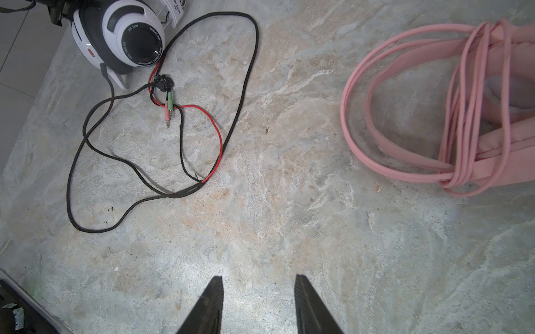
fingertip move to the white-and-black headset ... left by 0.220 meters, then up by 0.153 meters, then forward by 0.313 meters
